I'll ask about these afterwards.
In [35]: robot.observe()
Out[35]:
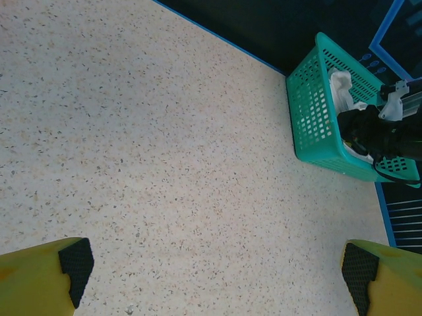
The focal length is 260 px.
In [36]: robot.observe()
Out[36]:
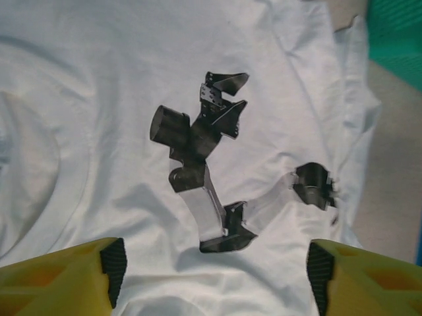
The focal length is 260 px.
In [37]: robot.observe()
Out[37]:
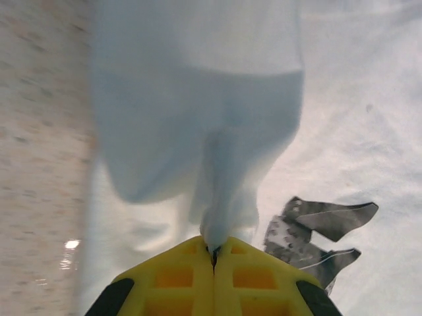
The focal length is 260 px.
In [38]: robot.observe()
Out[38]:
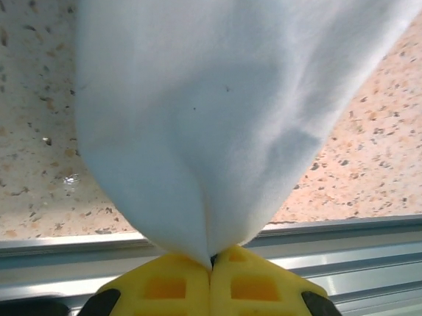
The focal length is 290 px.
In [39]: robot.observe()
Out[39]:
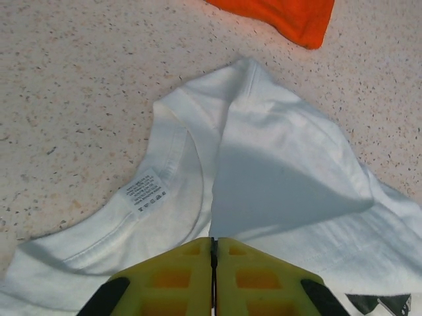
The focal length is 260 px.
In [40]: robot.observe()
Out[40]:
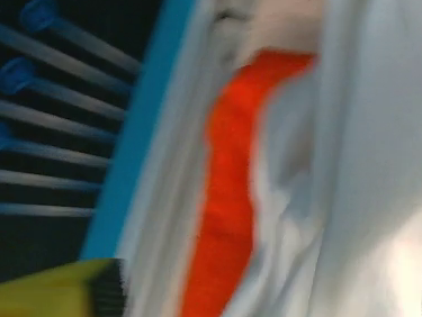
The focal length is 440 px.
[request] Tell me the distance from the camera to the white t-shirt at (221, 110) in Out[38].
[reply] 93 mm.
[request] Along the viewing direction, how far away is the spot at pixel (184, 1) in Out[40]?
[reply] 346 mm.
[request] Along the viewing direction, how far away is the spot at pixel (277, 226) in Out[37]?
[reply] 151 mm.
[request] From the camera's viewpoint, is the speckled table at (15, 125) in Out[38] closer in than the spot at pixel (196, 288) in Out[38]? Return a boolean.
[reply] False
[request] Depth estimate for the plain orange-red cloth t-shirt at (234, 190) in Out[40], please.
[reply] 248 mm.
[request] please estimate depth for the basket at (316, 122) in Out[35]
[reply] 448 mm.
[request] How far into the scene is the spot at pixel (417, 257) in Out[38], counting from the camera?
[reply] 198 mm.
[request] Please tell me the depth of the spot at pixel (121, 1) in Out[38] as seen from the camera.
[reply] 79 mm.
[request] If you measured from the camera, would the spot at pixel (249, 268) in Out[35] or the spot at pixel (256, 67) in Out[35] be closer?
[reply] The spot at pixel (249, 268) in Out[35].
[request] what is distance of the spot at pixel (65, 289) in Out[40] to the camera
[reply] 80 mm.
